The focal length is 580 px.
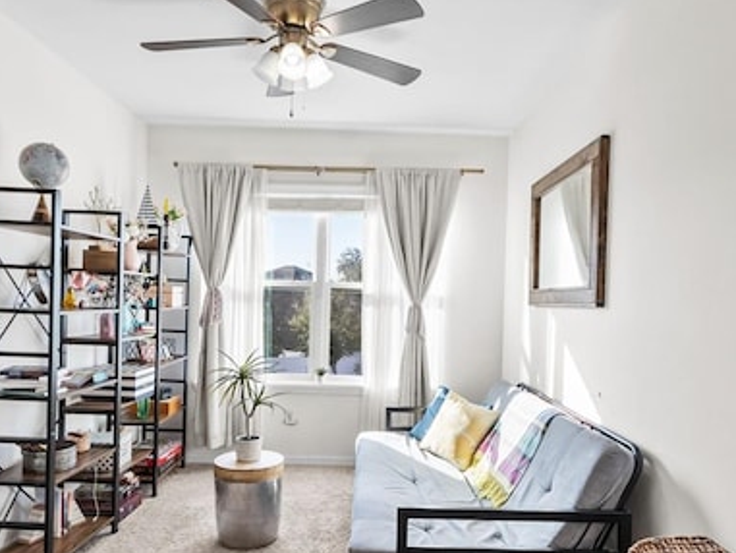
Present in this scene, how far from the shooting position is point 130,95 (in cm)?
383

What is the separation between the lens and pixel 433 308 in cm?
436

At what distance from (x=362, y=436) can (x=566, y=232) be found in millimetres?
1825

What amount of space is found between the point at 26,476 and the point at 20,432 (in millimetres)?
369

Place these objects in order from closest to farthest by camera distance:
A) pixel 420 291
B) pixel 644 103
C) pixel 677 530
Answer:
pixel 677 530
pixel 644 103
pixel 420 291

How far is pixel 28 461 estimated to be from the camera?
2644 millimetres

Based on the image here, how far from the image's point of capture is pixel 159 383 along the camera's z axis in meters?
3.79

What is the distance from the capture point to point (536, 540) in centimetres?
212

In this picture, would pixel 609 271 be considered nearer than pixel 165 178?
Yes

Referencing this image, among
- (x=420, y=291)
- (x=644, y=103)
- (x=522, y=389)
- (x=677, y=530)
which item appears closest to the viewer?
(x=677, y=530)

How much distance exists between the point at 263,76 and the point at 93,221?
175cm

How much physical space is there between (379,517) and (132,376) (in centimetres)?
183

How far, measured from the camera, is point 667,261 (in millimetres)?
1998

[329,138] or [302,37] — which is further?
[329,138]

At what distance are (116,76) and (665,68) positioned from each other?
9.54ft

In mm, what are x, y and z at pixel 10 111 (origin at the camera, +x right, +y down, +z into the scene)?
(-1689, -774, 2864)

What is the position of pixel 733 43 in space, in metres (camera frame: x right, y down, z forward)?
(1.06, -0.67, 1.70)

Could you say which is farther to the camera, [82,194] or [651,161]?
[82,194]

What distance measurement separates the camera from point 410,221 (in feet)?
14.0

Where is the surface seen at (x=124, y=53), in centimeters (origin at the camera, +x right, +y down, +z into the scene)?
(-127, -116, 316)

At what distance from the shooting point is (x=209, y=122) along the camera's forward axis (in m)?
4.32

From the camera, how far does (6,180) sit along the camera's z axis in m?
2.82

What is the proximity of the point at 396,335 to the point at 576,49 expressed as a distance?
7.39 ft
